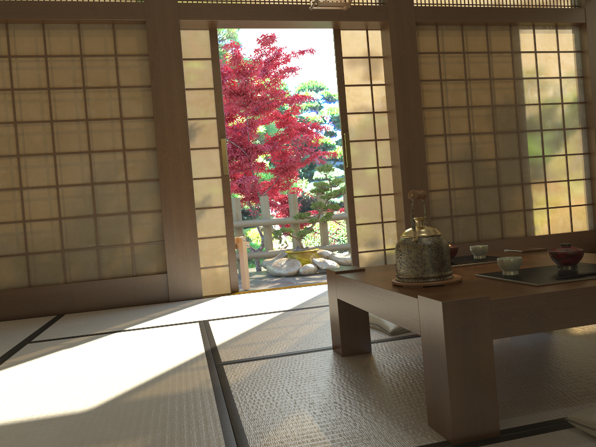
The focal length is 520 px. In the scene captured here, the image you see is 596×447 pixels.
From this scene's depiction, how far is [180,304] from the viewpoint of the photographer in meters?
3.90

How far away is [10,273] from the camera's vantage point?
12.8 feet

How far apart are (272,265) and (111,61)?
3.04 metres

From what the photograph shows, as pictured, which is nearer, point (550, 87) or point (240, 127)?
point (550, 87)

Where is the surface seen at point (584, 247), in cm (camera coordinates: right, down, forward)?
(278, 23, 500)

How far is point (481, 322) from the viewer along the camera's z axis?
127 centimetres

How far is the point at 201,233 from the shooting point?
433 centimetres

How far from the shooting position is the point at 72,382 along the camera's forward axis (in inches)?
81.0

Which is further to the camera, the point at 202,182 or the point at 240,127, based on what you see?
the point at 240,127

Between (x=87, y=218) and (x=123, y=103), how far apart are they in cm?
95

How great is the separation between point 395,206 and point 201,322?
7.49 feet

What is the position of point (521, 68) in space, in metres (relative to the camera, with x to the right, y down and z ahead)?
(2.13, -1.48, 4.91)

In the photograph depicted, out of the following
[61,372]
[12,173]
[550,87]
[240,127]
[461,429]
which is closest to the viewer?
[461,429]

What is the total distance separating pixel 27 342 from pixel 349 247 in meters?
4.87

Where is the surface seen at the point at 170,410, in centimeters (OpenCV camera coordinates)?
(-41, 60, 165)

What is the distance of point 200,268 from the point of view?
4318 mm

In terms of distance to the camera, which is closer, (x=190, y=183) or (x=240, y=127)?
(x=190, y=183)

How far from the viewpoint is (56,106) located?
3.98 m

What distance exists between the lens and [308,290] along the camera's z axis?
4.08 m

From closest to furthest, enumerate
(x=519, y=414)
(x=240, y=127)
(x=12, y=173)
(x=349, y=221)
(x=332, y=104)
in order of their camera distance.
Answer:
(x=519, y=414), (x=12, y=173), (x=349, y=221), (x=240, y=127), (x=332, y=104)

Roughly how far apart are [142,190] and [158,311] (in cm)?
103

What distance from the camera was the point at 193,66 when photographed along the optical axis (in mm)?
4322

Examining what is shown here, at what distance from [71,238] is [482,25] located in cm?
406
